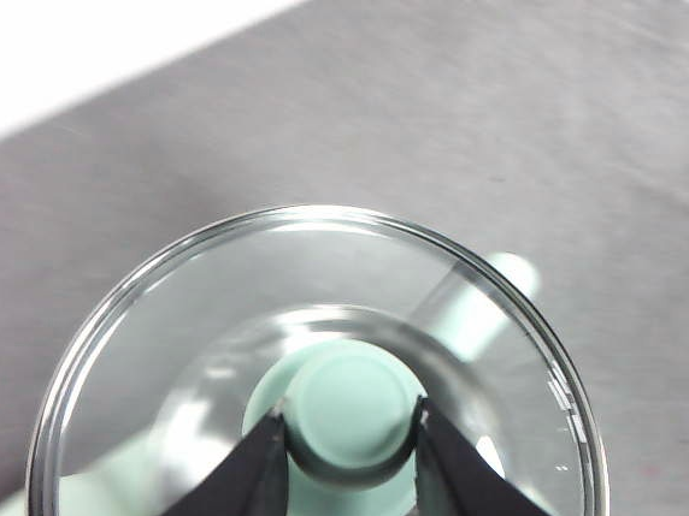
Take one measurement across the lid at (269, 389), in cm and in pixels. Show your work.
Physical size ≈ 14.8 cm
Edge pixels: (49, 387), (583, 394)
Size in the image = √((583 - 49)² + (394 - 387)²) = 534 px
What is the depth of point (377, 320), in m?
0.183
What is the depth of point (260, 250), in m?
0.180
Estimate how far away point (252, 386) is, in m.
0.167
